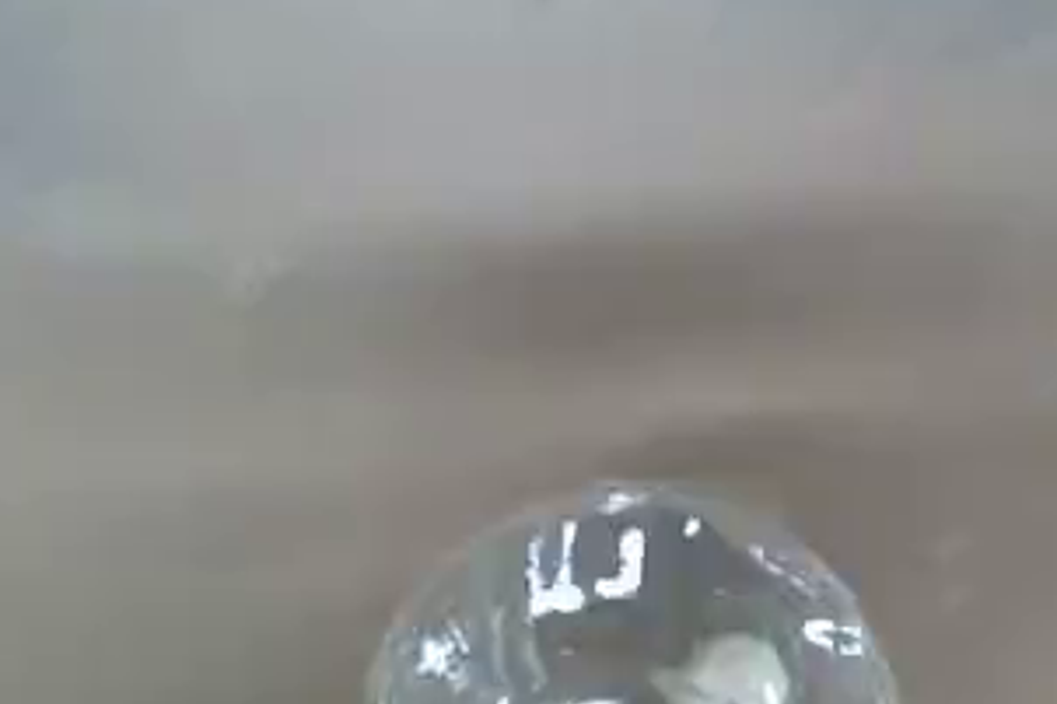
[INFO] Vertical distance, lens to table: 301 mm
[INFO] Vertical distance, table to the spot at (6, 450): 0 mm
